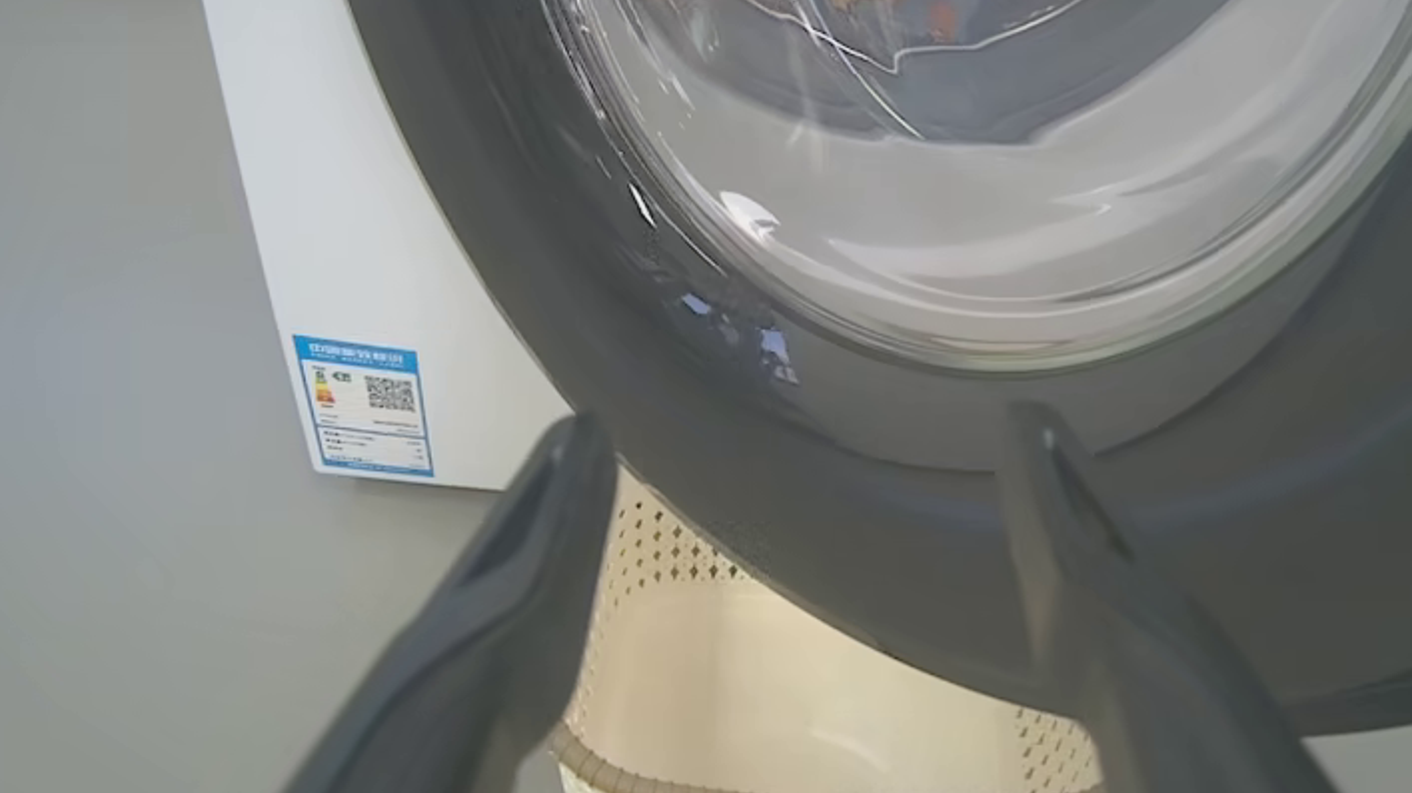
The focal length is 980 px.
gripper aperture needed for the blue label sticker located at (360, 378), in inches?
Roughly 2.6 in.
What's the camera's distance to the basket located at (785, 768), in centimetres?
Around 50.5 cm.
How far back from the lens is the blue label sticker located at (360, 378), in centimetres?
It's about 52.3 cm away.
